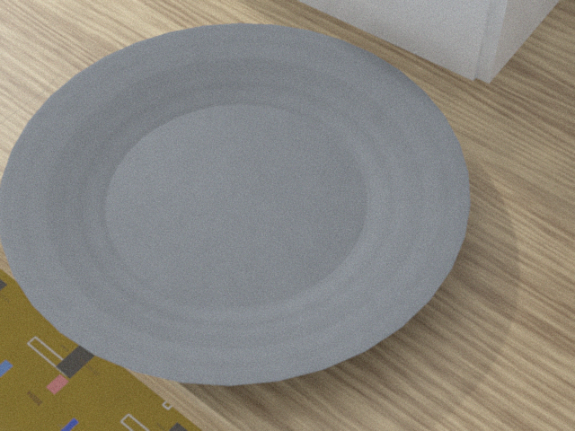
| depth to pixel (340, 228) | 19.1 inches. |
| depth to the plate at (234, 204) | 19.5 inches. |
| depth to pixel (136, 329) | 17.2 inches. |
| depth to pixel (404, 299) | 17.3 inches. |
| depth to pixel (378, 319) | 17.1 inches. |
